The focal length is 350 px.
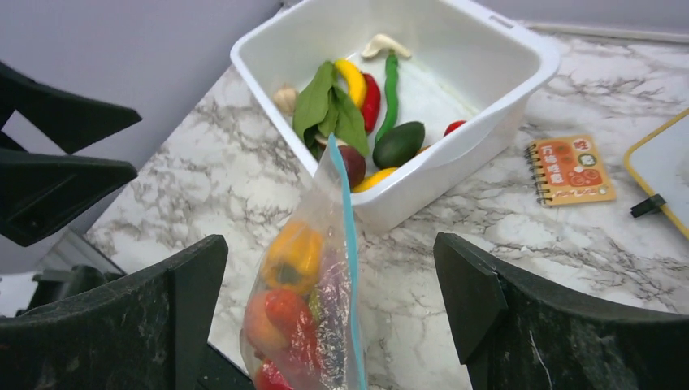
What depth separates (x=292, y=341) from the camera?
352 mm

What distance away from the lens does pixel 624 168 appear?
0.454m

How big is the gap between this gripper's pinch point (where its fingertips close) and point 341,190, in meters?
0.192

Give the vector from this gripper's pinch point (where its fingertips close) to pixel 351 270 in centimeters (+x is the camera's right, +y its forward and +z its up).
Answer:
(1.1, 15.4, -4.4)

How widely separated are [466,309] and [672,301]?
0.407 metres

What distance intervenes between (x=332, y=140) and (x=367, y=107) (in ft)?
0.863

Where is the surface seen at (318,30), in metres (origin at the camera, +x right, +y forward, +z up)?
(-0.052, 0.653, 0.311)

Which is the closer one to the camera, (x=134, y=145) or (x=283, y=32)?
(x=283, y=32)

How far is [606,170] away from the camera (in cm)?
45.9

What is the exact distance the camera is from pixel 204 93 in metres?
0.858

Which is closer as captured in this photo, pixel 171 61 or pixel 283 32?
pixel 283 32

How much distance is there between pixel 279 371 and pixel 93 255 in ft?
1.686

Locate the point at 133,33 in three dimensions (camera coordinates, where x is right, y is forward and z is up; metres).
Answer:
(-0.422, 0.689, 0.324)

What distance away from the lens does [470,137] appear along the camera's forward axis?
0.392m

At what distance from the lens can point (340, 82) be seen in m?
0.673

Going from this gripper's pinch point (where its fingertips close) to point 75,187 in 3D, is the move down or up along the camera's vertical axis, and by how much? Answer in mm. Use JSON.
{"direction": "up", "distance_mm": 25}

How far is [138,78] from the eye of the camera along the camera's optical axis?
2.370 ft

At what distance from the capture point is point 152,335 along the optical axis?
91mm

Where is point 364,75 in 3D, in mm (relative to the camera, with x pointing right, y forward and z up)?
(32, 645, 223)

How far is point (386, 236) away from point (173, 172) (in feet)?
1.526

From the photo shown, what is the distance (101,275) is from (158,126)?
413mm

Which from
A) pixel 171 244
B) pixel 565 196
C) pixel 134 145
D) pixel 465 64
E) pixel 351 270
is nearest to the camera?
pixel 351 270

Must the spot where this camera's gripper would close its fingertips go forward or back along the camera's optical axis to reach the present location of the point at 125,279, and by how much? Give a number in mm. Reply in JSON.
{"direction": "back", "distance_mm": 56}

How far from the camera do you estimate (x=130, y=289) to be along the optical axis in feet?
0.283

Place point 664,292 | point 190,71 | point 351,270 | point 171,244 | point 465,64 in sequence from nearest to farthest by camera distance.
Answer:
point 351,270
point 664,292
point 465,64
point 171,244
point 190,71

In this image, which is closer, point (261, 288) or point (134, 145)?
point (261, 288)

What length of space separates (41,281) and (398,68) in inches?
25.07
